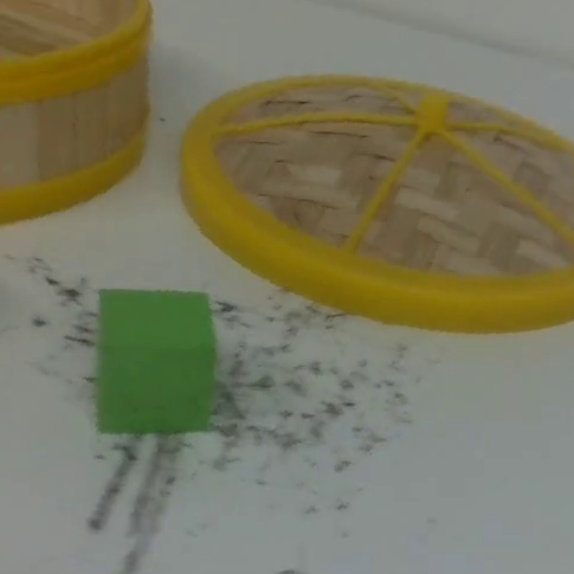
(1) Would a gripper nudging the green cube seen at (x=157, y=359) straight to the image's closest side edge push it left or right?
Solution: left
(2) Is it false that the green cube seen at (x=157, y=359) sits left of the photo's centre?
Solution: no
